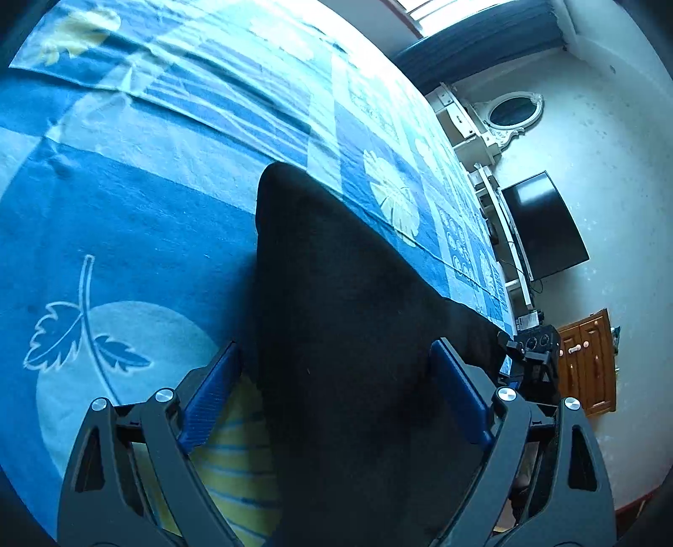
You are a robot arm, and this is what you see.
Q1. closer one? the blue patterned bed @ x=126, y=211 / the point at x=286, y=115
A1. The blue patterned bed @ x=126, y=211

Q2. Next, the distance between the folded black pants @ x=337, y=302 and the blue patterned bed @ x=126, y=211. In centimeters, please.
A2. 10.8 cm

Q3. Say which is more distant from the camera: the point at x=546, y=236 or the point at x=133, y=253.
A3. The point at x=546, y=236

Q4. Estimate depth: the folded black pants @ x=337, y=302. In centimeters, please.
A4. 10.8 cm

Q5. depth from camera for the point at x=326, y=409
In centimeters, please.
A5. 9.3 cm

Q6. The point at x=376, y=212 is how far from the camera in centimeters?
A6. 25.3 cm

